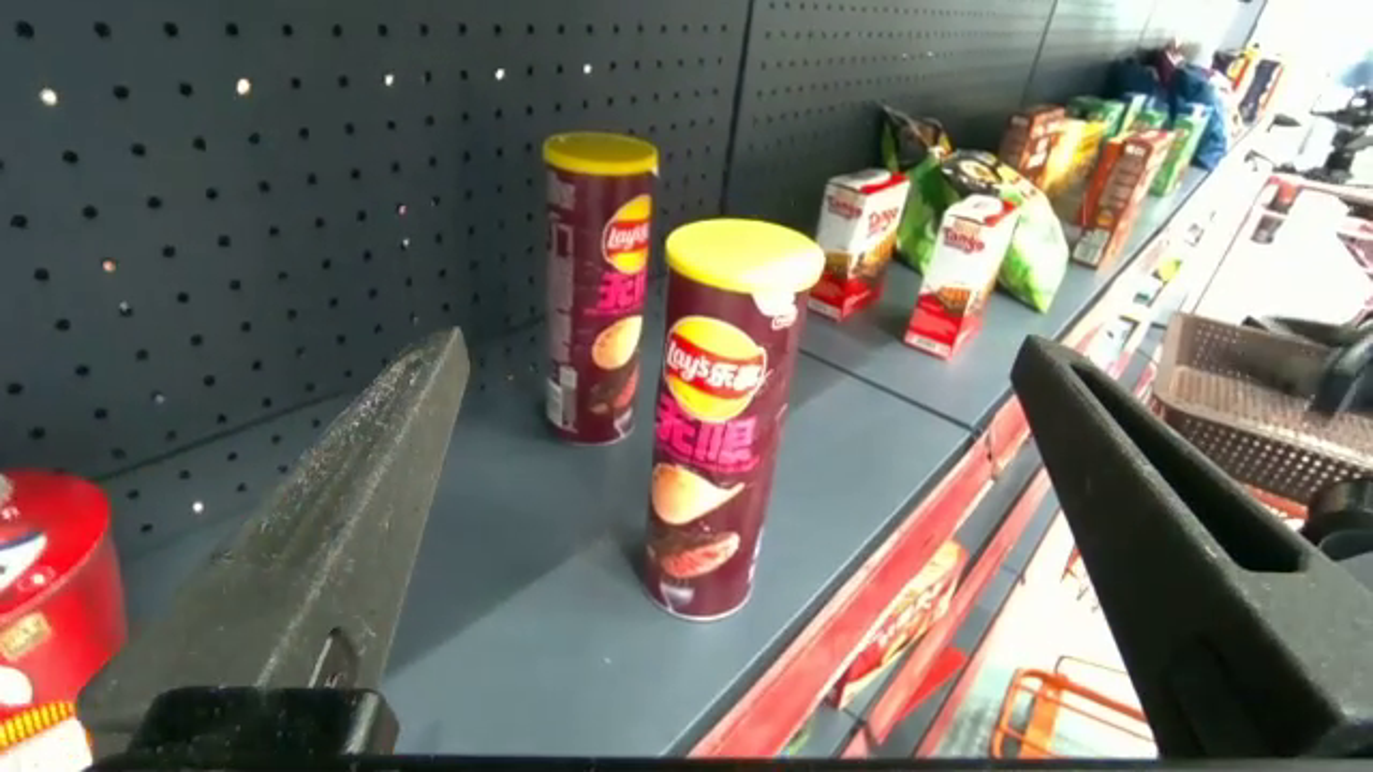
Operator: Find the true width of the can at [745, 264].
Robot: 6.6 cm
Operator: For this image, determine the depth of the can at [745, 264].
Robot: 31.9 cm
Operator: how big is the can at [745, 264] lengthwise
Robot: 21.7 cm
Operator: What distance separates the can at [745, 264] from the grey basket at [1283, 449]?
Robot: 79.4 cm
